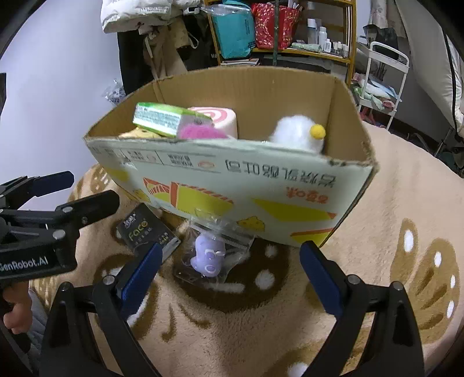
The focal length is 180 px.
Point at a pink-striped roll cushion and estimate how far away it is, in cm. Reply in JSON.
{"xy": [223, 117], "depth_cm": 20.4}
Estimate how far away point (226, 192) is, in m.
0.114
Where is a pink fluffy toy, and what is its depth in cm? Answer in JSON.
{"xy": [200, 132], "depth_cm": 12.0}
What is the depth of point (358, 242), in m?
0.150
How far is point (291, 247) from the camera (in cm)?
16.2
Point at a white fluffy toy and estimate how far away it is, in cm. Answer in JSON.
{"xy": [299, 132], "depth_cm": 17.1}
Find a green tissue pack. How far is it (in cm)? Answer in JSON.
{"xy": [158, 117], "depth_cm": 15.3}
